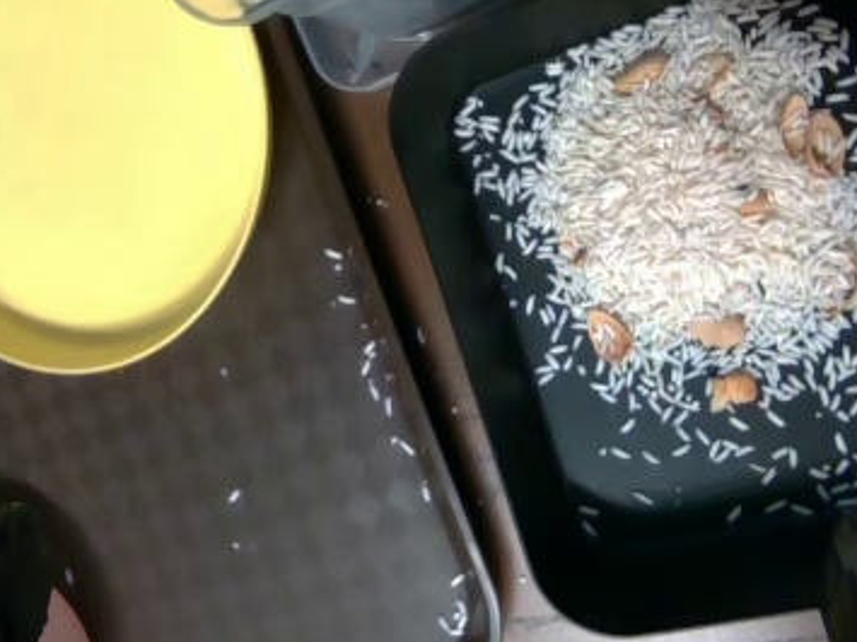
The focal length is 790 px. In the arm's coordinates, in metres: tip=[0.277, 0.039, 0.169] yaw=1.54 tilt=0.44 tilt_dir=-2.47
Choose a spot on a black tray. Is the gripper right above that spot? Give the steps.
Black tray: at (677, 568)
Spot straight below the gripper: (579, 345)
Gap right in the picture ≈ 0.034 m
Gap up in the picture ≈ -0.072 m
Picture right, in the arm's axes = (cos(yaw), sin(yaw)) = (cos(1.54), sin(1.54)) = (0.031, 1.000)
Picture up, in the arm's axes = (-sin(yaw), cos(yaw)) = (-1.000, 0.031)
Move = gap right × picture right + gap up × picture up = 0.034 × (0.031, 1.000) + (-0.072) × (-1.000, 0.031) = (0.073, 0.032) m
Target = tip + move = (0.277, 0.039) + (0.073, 0.032) = (0.350, 0.071) m
Length of the move = √(0.073² + 0.032²) = 0.080 m
Lined up (within 0.02 m)? 0.080 ≥ 0.02, so no
